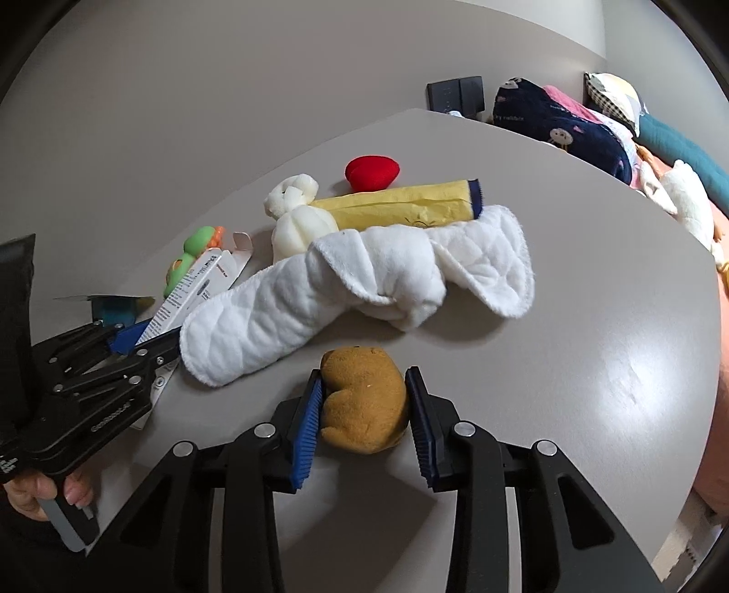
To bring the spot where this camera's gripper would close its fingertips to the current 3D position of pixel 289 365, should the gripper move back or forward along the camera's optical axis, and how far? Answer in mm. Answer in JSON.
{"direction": "forward", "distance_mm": 20}

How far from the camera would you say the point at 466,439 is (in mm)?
71

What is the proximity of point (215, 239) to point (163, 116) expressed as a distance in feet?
0.55

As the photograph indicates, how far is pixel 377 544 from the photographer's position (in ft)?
0.29

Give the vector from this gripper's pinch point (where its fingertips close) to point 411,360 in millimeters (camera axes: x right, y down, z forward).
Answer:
(22, -10, 8)

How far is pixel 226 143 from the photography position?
252 mm

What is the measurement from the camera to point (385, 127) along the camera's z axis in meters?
0.33

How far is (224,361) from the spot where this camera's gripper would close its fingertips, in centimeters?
7.6

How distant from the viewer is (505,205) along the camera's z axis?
19.2 centimetres

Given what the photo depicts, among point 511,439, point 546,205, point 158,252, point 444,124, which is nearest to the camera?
point 511,439

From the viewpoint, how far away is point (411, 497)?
0.326 feet

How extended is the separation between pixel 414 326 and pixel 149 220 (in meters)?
0.31

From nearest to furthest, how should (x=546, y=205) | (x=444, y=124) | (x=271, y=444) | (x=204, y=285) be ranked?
(x=271, y=444) < (x=204, y=285) < (x=546, y=205) < (x=444, y=124)

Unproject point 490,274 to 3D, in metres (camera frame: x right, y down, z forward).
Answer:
(0.065, -0.017, 0.135)

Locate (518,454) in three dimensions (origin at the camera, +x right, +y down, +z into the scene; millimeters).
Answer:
(48, 45, 69)

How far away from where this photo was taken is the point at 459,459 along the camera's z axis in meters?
0.07

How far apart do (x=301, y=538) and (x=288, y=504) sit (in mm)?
19

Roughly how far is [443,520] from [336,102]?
1.403ft

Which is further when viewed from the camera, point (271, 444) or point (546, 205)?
point (546, 205)

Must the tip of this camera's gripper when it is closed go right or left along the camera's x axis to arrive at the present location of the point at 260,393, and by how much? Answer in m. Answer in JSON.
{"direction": "left", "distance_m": 0.059}

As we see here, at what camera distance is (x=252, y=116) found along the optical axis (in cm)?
24.9

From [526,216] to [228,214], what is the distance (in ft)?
0.95

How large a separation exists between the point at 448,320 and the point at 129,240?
34.1cm

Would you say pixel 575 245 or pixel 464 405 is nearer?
pixel 464 405

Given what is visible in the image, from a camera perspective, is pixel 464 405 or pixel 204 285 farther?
pixel 204 285

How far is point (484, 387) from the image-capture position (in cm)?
12.1

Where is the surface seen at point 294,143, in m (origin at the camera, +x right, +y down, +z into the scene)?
(-0.091, -0.211, 0.307)
